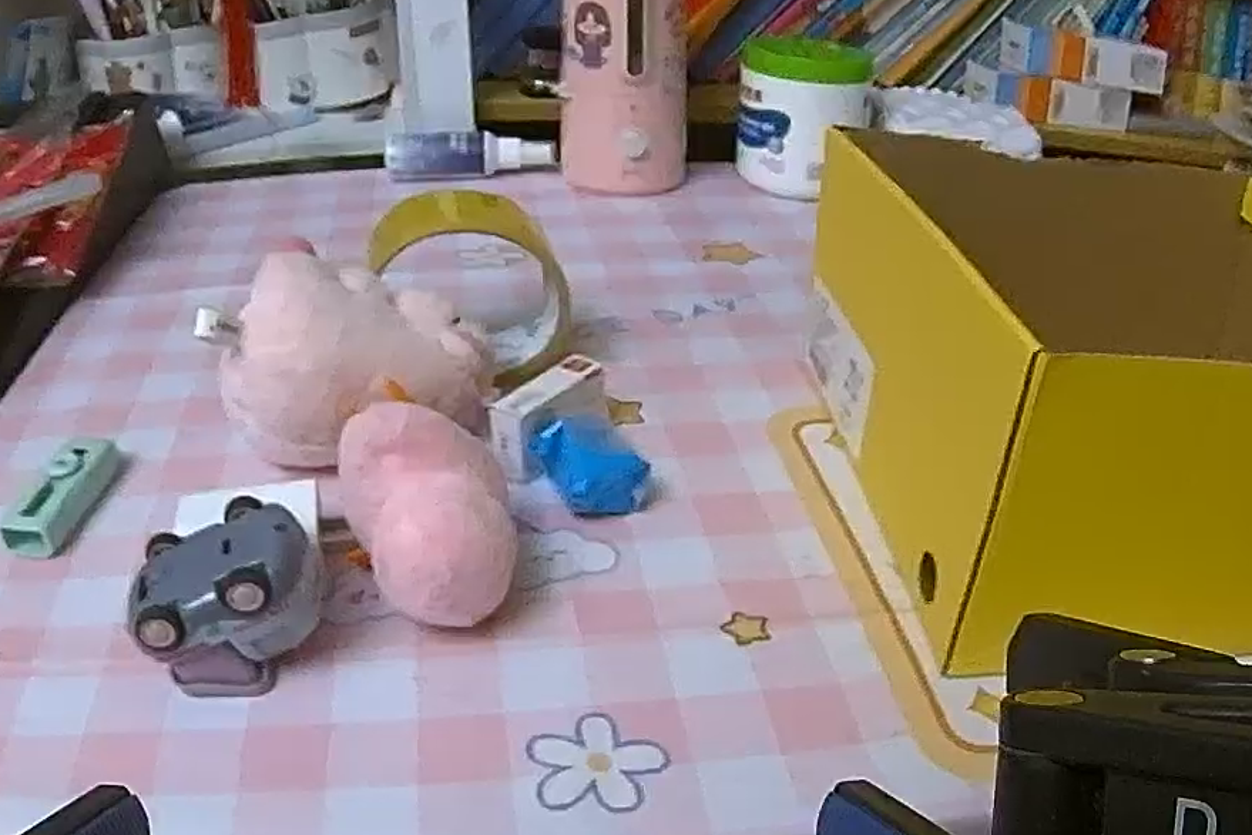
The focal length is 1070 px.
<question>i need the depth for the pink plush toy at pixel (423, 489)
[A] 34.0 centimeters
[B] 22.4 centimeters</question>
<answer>[A]</answer>
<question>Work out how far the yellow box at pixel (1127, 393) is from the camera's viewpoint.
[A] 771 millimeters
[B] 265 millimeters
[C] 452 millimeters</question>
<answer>[B]</answer>
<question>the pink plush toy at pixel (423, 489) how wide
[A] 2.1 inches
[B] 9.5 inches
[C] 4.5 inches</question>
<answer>[A]</answer>
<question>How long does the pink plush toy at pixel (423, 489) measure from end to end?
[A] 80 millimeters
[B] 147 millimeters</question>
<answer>[A]</answer>
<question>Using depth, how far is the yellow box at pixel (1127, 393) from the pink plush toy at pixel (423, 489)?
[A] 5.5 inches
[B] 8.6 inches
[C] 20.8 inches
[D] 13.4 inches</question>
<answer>[B]</answer>
